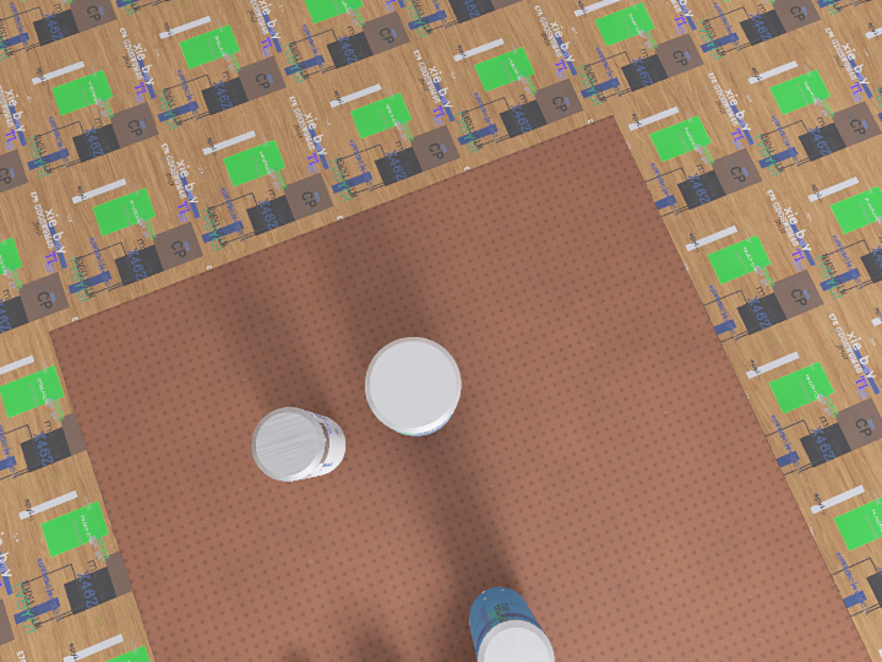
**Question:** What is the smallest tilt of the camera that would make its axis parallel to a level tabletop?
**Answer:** roughly 81 deg

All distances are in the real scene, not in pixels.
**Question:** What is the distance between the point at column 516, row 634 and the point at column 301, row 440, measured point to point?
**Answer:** roughly 20 cm

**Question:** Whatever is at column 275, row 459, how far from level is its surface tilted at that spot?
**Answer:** roughly 0 deg

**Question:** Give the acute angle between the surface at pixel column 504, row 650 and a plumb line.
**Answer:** roughly 90 deg

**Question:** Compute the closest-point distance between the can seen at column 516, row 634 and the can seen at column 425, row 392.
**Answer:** roughly 14 cm

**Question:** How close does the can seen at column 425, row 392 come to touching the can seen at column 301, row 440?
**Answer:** roughly 4 cm

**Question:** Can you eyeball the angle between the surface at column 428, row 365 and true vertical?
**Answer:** roughly 90 deg

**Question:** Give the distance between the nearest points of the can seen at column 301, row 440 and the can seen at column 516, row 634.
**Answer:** roughly 17 cm

